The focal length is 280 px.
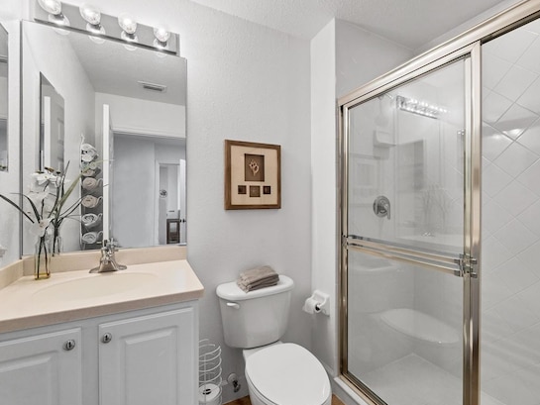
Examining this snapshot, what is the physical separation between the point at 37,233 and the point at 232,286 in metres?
0.96

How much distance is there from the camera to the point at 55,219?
144 cm

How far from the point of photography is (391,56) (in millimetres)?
2058

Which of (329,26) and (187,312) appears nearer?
(187,312)

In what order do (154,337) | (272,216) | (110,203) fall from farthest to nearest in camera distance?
(272,216), (110,203), (154,337)

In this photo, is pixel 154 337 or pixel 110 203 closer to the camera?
pixel 154 337

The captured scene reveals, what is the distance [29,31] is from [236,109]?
103 centimetres

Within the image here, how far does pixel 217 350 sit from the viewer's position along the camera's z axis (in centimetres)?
168

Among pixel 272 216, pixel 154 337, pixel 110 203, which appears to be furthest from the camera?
pixel 272 216

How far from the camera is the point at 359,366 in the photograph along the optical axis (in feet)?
5.66

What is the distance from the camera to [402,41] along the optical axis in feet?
6.72

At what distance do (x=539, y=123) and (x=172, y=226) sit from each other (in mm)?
2109

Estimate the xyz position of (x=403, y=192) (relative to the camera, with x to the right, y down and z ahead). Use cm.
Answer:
(74, -5, 154)

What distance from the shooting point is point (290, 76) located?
197 cm

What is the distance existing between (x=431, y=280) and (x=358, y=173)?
72 centimetres

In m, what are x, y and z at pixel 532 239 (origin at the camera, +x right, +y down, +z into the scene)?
(1.45, 0.20, 1.49)

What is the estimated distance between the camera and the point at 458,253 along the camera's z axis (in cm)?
118

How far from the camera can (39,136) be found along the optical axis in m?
1.43

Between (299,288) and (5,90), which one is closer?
(5,90)

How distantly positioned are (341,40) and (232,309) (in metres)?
1.79

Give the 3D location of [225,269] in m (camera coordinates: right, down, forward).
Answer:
(-0.27, 0.42, 1.77)

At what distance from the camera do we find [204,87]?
1.73 m

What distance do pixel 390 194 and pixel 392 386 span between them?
1094mm
